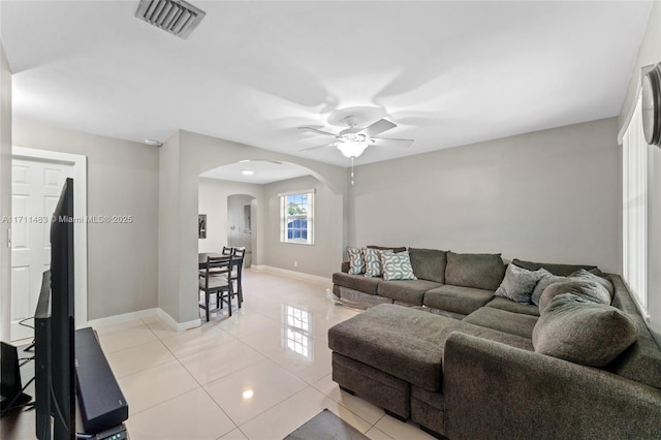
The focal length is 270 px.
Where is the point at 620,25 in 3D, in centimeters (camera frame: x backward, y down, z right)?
(-165, -118, 175)

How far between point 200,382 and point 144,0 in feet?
8.90

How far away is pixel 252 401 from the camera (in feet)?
6.88

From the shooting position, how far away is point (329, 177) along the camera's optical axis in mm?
5254

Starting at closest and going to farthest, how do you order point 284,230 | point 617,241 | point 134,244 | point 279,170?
point 617,241
point 134,244
point 279,170
point 284,230

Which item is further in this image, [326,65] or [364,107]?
[364,107]

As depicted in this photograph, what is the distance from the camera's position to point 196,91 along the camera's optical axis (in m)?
2.42

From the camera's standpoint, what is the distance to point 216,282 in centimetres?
396

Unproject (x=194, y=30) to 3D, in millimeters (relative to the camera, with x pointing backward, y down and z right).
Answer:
(-1662, -1159, -831)

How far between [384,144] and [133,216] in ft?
12.1

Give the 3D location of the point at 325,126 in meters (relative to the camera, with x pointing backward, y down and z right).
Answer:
(-3.27, -1.13, -0.06)

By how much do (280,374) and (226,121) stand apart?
8.89ft

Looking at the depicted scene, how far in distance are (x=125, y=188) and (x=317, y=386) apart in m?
3.62

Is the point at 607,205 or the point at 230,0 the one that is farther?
the point at 607,205

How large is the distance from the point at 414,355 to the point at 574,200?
2.95 metres

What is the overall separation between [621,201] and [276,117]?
3.78 m

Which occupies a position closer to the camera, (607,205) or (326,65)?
(326,65)

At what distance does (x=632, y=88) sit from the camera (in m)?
2.20

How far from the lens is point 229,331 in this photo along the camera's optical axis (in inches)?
134

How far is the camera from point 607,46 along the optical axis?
1.84 metres

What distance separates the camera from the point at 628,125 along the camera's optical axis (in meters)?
2.42

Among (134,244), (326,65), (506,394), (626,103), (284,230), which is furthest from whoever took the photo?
(284,230)

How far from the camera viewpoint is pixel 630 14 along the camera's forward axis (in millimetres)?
1564
